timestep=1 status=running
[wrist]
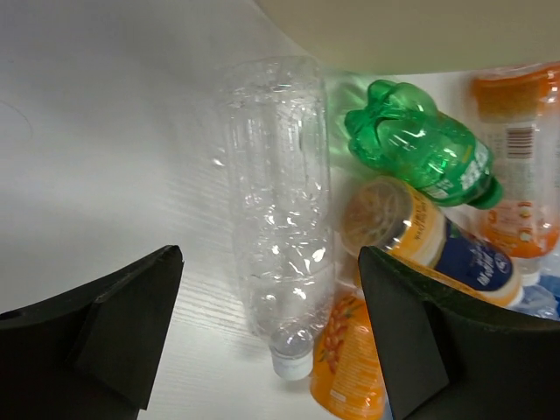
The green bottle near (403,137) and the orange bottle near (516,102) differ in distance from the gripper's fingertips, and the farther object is the orange bottle.
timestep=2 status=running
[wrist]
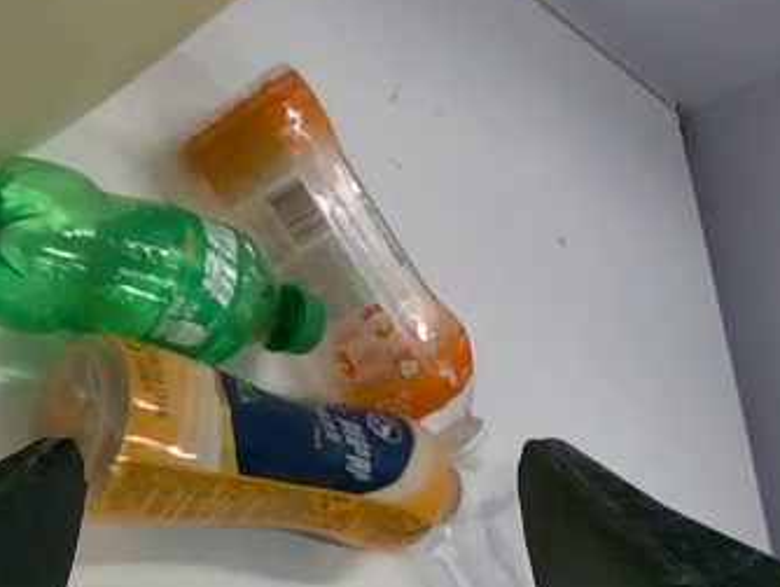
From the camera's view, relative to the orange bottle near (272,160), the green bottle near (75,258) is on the left.
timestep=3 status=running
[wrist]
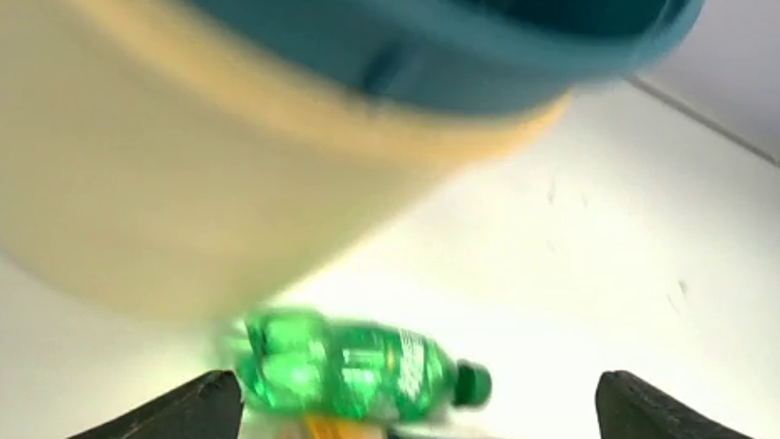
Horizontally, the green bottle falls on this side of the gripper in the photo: left
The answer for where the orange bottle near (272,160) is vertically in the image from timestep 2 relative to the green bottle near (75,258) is up.
